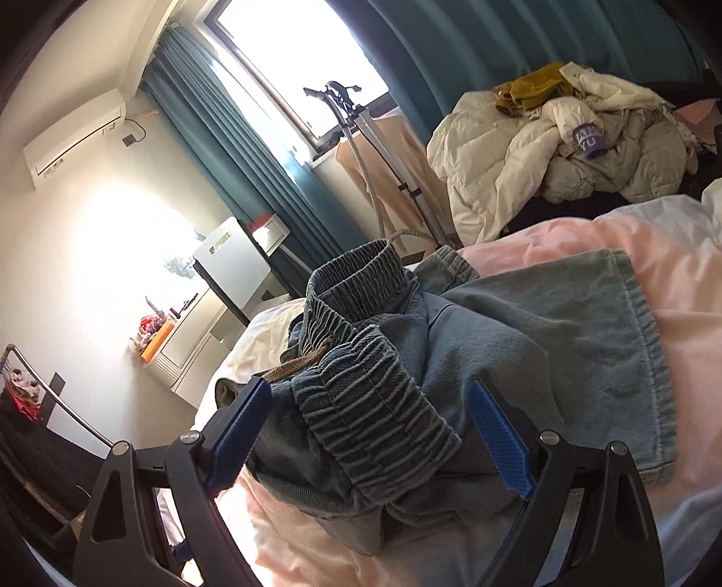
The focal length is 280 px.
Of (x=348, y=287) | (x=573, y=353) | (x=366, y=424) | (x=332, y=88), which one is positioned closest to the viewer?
(x=366, y=424)

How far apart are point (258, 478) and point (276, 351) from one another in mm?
354

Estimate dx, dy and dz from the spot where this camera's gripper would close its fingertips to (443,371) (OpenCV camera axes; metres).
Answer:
(0.048, 0.007, 0.040)

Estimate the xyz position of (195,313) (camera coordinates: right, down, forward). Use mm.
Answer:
(-796, 47, 1109)

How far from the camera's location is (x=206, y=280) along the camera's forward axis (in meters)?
0.99

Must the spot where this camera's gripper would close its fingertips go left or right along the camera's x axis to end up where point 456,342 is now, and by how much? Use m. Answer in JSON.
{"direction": "right", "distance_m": 0.059}

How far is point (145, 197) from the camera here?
3.981 ft

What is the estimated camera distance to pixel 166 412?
115.5 cm

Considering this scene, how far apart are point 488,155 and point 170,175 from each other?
1840mm

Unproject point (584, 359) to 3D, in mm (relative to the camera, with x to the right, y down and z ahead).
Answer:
(178, 46, 171)

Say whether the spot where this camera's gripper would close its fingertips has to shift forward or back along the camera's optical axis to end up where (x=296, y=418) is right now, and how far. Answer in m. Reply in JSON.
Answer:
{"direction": "back", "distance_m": 0.020}

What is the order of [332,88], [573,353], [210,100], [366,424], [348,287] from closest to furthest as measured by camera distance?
[366,424]
[573,353]
[348,287]
[332,88]
[210,100]

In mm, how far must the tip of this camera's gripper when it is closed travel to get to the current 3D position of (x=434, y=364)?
68

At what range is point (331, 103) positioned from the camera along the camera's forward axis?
0.88 metres

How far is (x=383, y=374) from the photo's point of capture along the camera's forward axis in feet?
0.35

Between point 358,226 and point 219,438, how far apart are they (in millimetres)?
1617

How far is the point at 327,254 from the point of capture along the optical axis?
1.71 meters

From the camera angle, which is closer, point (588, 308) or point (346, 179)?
point (588, 308)

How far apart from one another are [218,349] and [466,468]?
4.179 ft

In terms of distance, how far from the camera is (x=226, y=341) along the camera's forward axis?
4.107ft

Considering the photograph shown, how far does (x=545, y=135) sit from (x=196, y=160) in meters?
1.98

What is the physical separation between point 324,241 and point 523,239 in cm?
145.0

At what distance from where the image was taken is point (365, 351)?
0.12 metres

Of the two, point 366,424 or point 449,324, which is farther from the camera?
point 449,324

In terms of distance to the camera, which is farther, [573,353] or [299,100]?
[299,100]

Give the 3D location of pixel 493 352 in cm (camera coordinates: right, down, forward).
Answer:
(7.4, 2.9, 14.9)

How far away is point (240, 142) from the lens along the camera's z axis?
1287 millimetres
